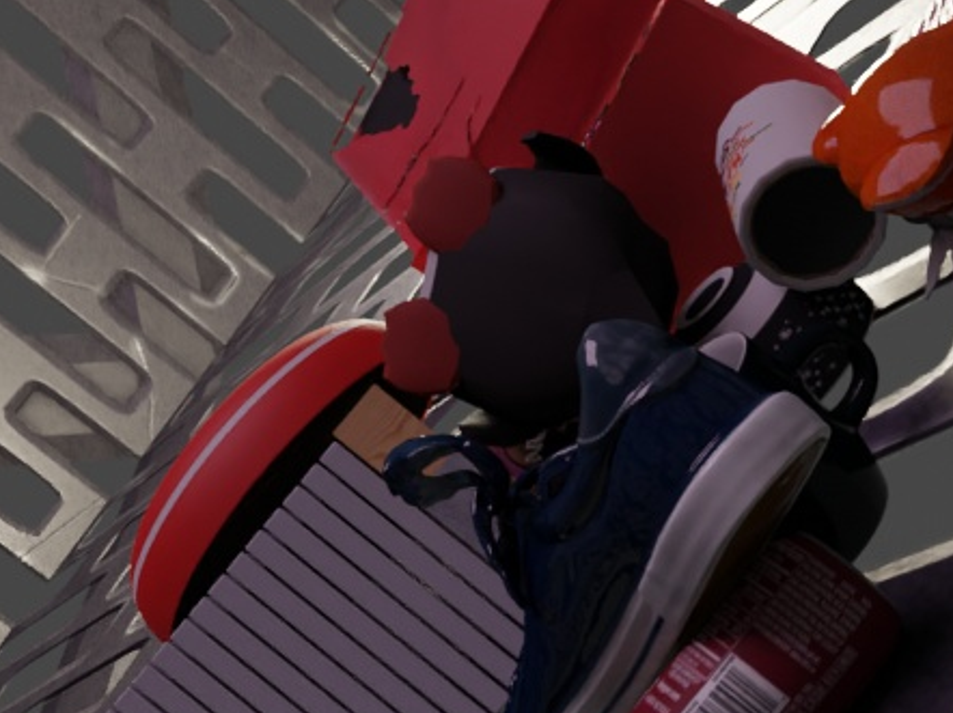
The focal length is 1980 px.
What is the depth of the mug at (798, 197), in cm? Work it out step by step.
Opposite edges: (759, 85), (831, 286)
Physical size ≈ 10.8 cm
Size in pixels = √((831 − 759)² + (286 − 85)²) = 214 px
Distance from the camera = focal length × physical size / size in pixels = 1980 × 10.8 / 214 = 99.9 cm
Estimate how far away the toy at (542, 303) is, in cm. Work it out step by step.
Opposite edges: (590, 152), (486, 419)
Physical size ≈ 15.0 cm
Size in pixels = √((590 − 486)² + (419 − 152)²) = 287 px
Distance from the camera = focal length × physical size / size in pixels = 1980 × 15.0 / 287 = 103.5 cm
